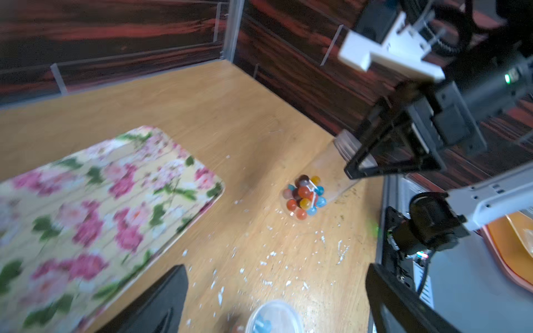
> How far past the fingertips, in the pointing direction, is the jar near (325, 178)?
13.7 centimeters
> Relative to where the hand is now, is the jar near (325, 178) left or right?
right
